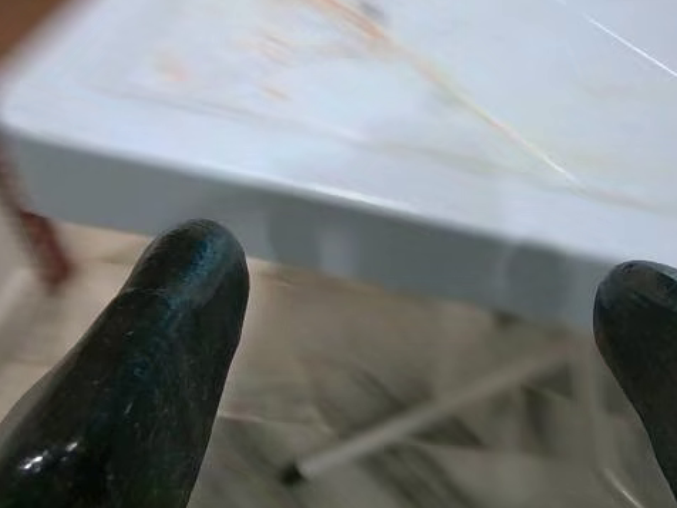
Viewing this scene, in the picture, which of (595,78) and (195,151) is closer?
(195,151)

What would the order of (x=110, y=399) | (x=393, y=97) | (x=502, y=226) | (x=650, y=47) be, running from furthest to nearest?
(x=650, y=47)
(x=393, y=97)
(x=502, y=226)
(x=110, y=399)

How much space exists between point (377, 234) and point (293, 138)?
50 mm

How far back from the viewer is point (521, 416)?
0.924 m

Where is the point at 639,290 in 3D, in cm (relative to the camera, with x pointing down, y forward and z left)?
(0.6, 8.8, -4.8)

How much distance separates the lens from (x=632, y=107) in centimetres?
25.1

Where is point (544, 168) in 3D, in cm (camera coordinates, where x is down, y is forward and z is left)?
(-3.3, 22.1, -8.1)

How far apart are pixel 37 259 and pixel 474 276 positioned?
906 millimetres

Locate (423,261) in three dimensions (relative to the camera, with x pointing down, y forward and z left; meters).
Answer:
(0.003, 0.208, -0.031)

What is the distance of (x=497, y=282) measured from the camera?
0.678 ft

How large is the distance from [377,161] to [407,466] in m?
0.751

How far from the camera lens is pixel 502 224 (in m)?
0.201

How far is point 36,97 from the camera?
226 millimetres

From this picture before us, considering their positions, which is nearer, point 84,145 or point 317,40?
point 84,145

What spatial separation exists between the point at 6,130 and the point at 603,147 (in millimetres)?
229

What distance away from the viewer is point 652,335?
83mm

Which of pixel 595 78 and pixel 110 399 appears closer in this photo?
pixel 110 399

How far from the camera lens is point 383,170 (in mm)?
214

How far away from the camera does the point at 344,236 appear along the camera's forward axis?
21.0 centimetres

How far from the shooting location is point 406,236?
204 mm

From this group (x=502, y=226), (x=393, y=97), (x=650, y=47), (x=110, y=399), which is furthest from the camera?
(x=650, y=47)

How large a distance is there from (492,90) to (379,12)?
0.075 metres

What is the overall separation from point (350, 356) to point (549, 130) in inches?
30.31
